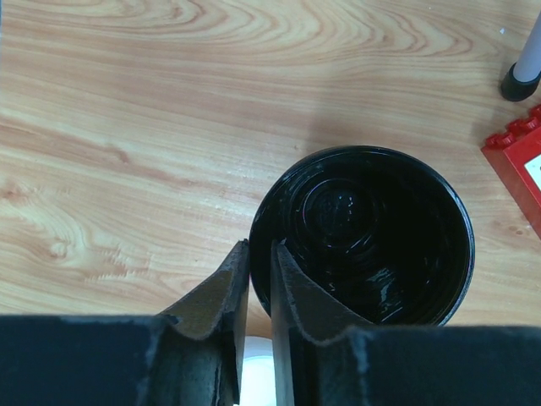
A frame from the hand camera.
Along the camera's viewing axis, the spot at <3, 216> is 12.0 in out.
From the viewpoint of this photo, the spot at <171, 215> is 11.3 in away.
The image puts the spot at <255, 194> at a depth of 10.9 in.
The spot at <102, 251> sits 11.8 in from the camera.
Taking depth into account, the spot at <3, 216> and the spot at <460, 250> are 13.5 in apart.
In this image, the depth of the spot at <25, 256> is roughly 12.2 in.
Measured from the camera, the spot at <463, 80> is 9.8 in away.
A string stretched from the spot at <25, 256> to the spot at <255, 194> would measure 8.3 in.
